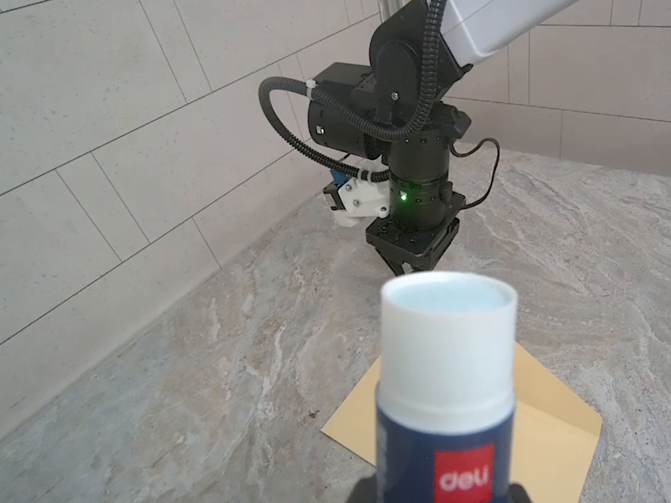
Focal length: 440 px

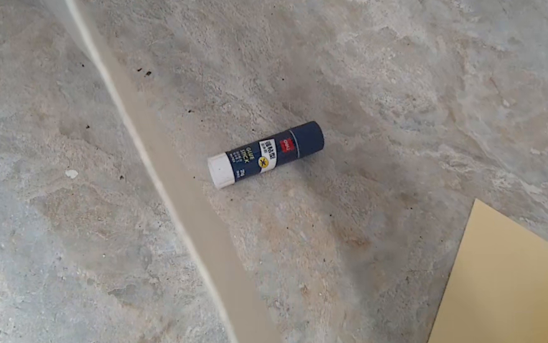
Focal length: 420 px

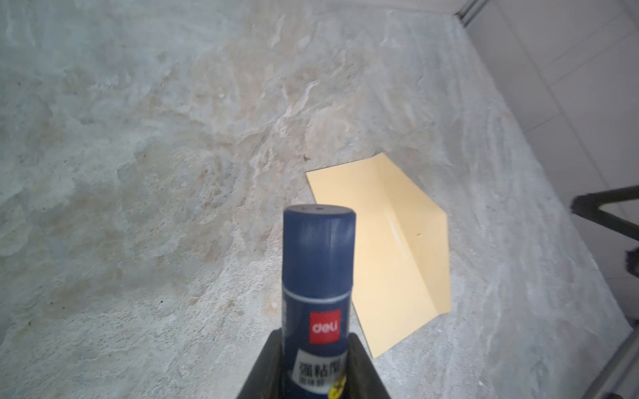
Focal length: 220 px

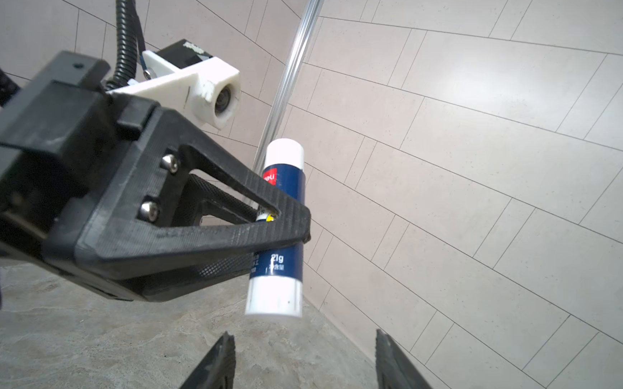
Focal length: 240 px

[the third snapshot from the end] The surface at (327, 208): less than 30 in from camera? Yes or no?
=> yes
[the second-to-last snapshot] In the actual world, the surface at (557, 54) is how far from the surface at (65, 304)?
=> 33.5 in
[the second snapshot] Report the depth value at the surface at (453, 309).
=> 13.4 in
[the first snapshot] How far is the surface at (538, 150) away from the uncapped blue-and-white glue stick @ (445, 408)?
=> 30.2 in
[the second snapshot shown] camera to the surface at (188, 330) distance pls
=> 12.2 in
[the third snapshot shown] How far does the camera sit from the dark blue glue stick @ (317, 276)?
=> 2.7 in
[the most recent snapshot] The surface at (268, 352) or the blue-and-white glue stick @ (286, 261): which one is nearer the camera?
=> the blue-and-white glue stick @ (286, 261)
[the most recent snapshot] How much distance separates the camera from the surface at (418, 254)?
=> 22.4 in
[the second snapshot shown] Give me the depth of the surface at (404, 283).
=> 13.5 in
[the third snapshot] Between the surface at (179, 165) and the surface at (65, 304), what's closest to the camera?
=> the surface at (65, 304)
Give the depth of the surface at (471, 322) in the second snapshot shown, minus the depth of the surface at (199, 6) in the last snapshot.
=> -8.6 in
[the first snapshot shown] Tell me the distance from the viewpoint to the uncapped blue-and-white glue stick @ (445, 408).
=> 2.6 in
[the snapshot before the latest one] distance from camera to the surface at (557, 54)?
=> 19.7 in
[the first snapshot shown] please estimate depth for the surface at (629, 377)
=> 13.9 in
